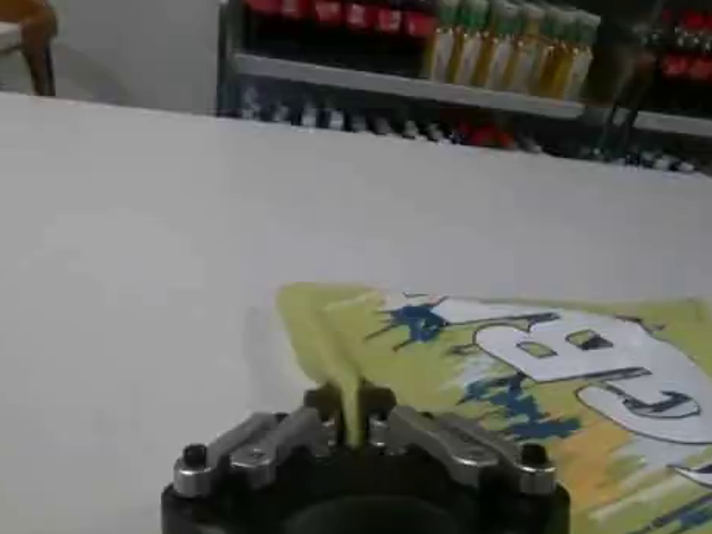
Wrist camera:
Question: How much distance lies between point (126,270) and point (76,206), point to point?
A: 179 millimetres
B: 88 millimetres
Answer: B

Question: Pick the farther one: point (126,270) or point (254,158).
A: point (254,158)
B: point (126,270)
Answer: A

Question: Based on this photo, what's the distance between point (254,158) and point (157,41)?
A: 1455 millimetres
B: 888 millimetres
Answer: A

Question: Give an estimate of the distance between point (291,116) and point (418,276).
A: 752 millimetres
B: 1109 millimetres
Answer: B

